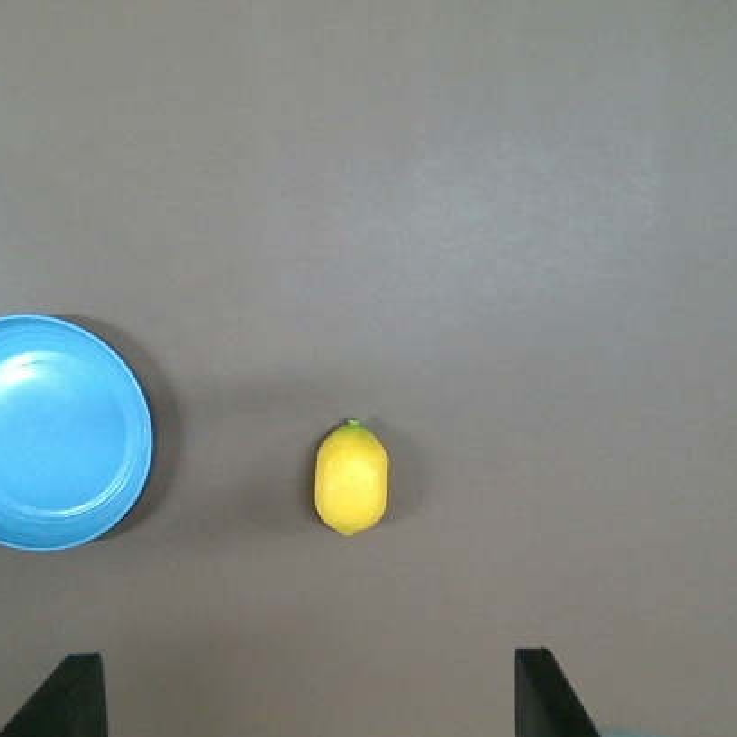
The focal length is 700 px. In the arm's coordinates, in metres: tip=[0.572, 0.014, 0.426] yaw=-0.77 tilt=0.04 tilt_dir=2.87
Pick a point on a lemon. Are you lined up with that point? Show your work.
Lemon: pixel (350, 483)
Going straight down, the gripper lands at: (358, 408)
Error right in the image ≈ -0.005 m
Error up in the image ≈ -0.049 m
Image right, in the arm's axes = (cos(yaw), sin(yaw)) = (cos(-0.77), sin(-0.77)) = (0.718, -0.696)
Image up, in the arm's axes = (-sin(yaw), cos(yaw)) = (0.696, 0.718)
Move = error right × image right + error up × image up = -0.005 × (0.718, -0.696) + (-0.049) × (0.696, 0.718) = (-0.038, -0.032) m
Goal = tip + move = (0.572, 0.014) + (-0.038, -0.032) = (0.534, -0.018) m
Length of the move = √((-0.038)² + (-0.032)²) = 0.050 m
Lined up (within 0.02 m)? 0.050 ≥ 0.02, so no
